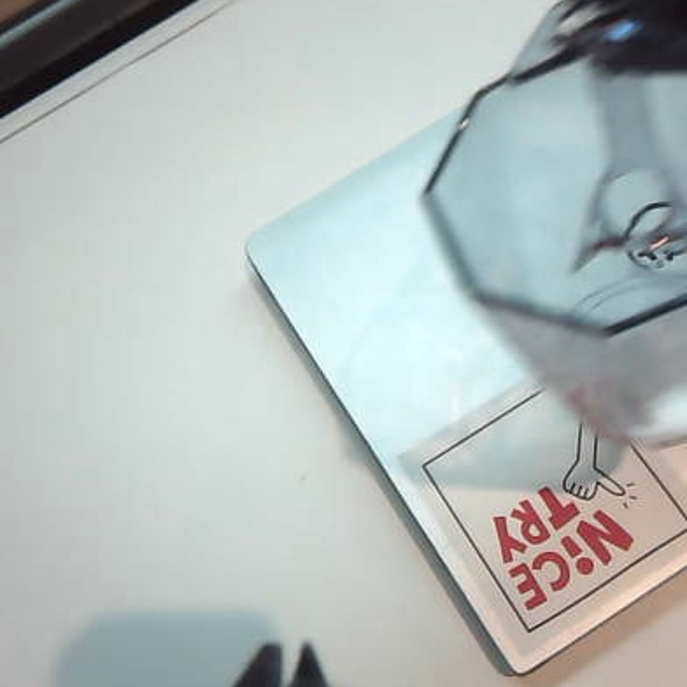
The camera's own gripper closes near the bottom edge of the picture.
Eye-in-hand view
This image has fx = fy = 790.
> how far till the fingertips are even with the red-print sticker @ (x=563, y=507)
Roughly 18.6 cm.
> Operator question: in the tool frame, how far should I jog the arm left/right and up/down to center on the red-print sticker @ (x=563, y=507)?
It's 8.7 cm to the right and 12.9 cm down.
